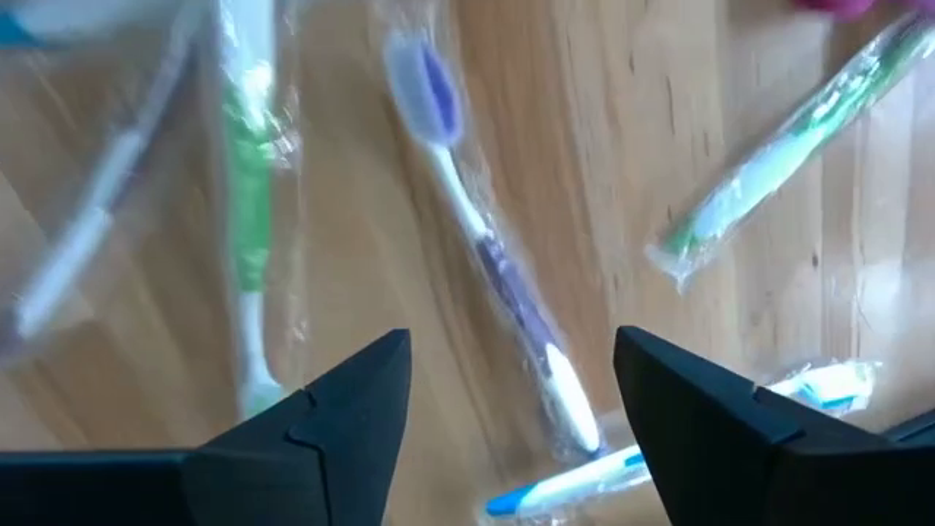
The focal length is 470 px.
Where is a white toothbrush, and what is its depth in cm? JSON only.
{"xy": [427, 97], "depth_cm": 13.6}
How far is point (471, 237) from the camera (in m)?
0.160
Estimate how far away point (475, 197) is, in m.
0.158
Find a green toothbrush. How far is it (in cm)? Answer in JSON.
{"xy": [900, 46], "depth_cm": 17.1}
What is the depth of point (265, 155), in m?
0.128
